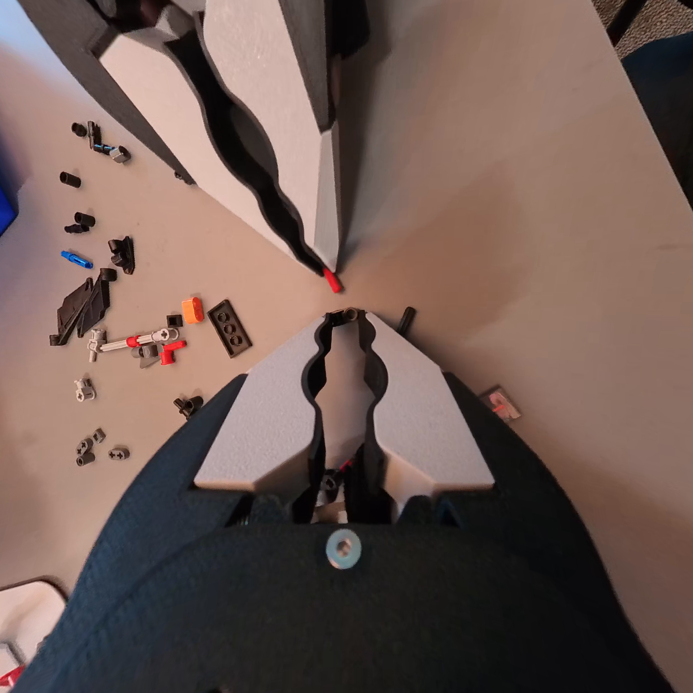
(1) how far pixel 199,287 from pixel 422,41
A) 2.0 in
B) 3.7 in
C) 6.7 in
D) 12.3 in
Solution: C
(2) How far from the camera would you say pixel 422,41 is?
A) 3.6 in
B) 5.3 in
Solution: B
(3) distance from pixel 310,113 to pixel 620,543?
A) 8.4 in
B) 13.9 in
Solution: A
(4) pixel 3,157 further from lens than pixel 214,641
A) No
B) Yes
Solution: B
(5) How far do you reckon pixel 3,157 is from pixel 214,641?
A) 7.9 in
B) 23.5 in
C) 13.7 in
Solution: C
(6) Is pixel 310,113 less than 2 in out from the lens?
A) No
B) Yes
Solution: A
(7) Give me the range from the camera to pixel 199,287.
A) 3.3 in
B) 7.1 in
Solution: B
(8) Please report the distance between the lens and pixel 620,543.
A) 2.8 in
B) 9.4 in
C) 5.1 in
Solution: C
